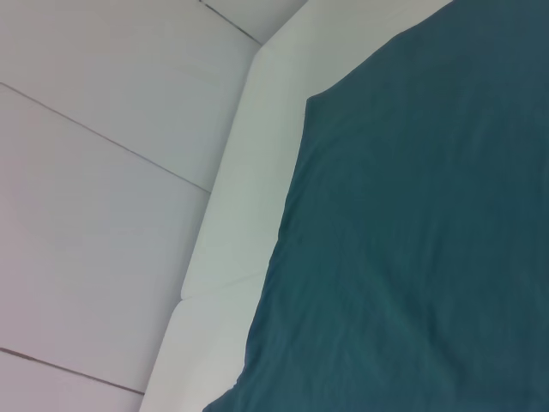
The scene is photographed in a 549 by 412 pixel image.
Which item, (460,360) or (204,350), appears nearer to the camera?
(460,360)

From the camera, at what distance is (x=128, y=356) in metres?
0.86

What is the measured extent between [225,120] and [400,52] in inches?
19.80

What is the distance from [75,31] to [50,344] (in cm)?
53.2

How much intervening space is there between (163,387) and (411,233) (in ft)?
1.60

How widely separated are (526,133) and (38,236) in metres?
0.71

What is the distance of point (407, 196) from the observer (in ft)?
1.64

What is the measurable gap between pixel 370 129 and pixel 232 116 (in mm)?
518

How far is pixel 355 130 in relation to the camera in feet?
2.09

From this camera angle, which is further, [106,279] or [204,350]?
[106,279]

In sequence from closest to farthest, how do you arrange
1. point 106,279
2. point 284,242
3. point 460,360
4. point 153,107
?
point 460,360, point 284,242, point 106,279, point 153,107

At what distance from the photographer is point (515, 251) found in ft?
1.22

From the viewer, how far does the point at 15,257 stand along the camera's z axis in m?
0.80

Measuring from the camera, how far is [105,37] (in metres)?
0.95

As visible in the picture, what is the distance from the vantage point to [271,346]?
57.6 centimetres

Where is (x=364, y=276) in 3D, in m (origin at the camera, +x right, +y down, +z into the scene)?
(0.082, 0.066, 0.497)

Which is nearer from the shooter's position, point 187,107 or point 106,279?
point 106,279

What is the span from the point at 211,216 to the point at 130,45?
1.173 feet

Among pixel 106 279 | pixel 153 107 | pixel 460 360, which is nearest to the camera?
pixel 460 360

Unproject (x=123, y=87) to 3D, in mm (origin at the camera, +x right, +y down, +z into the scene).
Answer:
(-284, -220, 951)

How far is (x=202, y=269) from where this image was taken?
0.85m

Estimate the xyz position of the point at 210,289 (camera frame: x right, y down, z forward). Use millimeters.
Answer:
(-104, 124, 788)

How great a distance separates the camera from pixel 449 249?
0.42m
